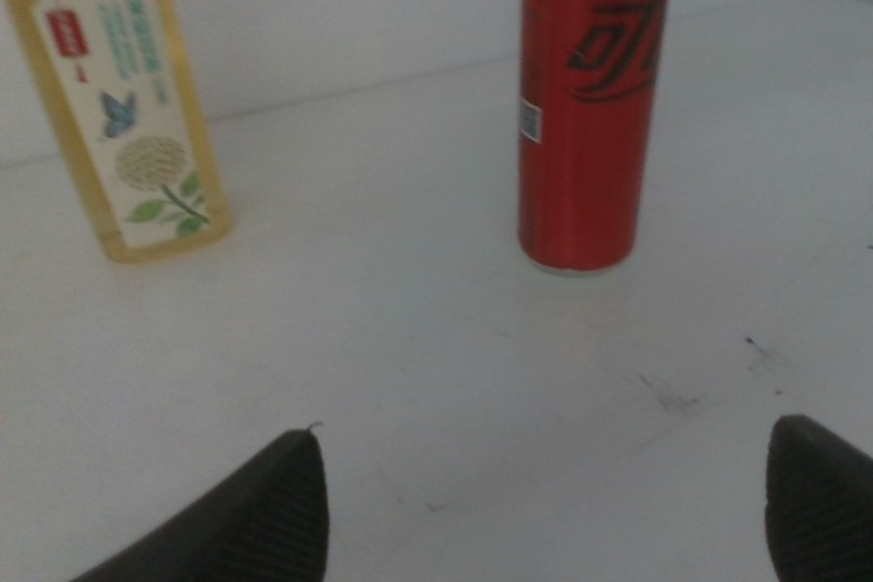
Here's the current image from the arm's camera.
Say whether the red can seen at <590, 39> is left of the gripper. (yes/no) no
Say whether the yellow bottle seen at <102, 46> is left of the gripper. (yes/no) yes
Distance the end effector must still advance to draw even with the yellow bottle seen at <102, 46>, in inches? 8.1
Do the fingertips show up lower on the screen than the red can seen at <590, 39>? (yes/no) yes
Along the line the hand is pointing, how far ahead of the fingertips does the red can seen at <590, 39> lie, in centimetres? 17.6
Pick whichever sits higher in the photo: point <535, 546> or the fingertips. the fingertips
